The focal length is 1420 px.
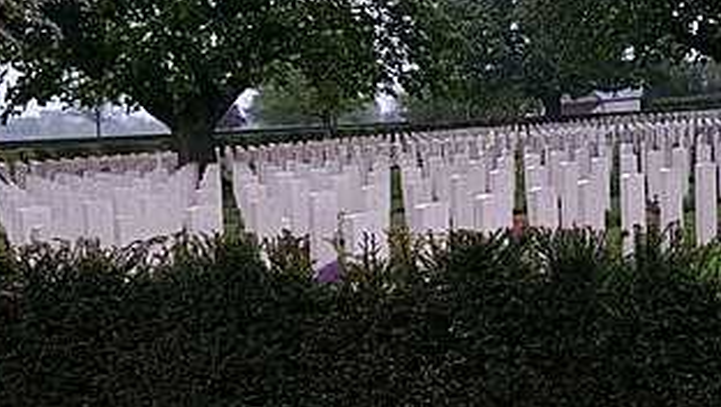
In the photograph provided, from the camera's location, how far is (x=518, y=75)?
157ft

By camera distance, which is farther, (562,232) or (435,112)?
(435,112)

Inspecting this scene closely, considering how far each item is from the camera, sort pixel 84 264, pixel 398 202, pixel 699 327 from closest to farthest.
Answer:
pixel 699 327
pixel 84 264
pixel 398 202

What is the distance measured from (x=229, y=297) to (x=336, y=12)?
624 inches

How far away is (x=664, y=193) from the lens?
479 inches

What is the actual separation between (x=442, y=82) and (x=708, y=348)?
1848 cm

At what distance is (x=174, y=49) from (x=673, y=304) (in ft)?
52.6

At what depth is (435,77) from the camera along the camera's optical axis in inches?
951

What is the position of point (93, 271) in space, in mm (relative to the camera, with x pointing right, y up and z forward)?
(-1415, -364, 7644)

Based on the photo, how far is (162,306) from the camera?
7.43 m

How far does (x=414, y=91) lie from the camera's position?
24468 mm

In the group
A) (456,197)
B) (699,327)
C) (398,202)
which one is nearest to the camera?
(699,327)

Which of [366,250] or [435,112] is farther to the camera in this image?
[435,112]

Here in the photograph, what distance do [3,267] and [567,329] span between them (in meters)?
3.39

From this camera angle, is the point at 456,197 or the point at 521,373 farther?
the point at 456,197

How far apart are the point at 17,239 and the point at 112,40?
9.31 m

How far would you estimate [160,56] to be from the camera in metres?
21.4

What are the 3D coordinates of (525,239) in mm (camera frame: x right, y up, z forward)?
(783, -169, 6720)

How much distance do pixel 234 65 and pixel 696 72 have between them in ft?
177

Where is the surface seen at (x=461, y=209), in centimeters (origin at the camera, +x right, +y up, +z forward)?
(86, -5, 1214)

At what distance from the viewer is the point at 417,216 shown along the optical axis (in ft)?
38.2

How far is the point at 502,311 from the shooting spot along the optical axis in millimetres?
6556

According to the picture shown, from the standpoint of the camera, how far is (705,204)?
11.7m
